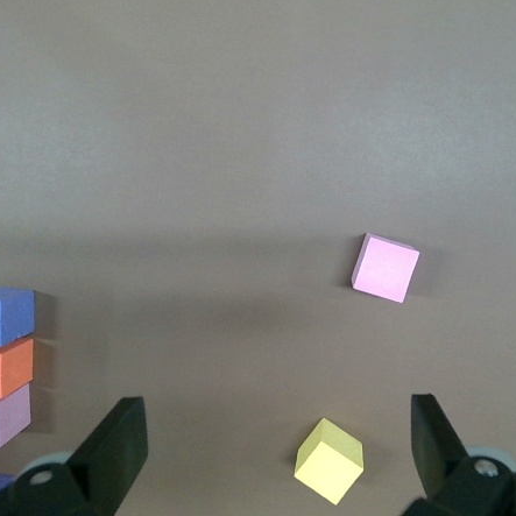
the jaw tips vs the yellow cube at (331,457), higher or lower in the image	higher
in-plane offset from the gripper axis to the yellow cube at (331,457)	4.1 centimeters to the right, then 24.7 centimeters down
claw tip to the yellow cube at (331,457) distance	43.1 centimeters
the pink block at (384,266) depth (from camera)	50.9 centimeters
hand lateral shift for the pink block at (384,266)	10.0 centimeters to the right
